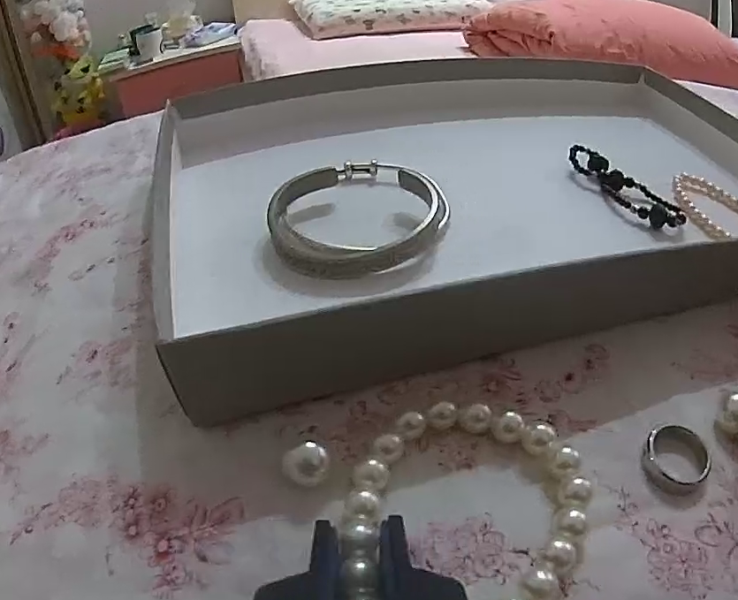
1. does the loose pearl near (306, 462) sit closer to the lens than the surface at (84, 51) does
Yes.
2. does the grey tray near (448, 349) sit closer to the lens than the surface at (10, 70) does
Yes.
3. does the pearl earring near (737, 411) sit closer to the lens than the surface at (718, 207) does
Yes.
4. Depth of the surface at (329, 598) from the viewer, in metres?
Its depth is about 0.083 m.
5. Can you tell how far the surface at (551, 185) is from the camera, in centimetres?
About 25.0 cm.
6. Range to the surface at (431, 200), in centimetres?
About 22.0 cm from the camera.
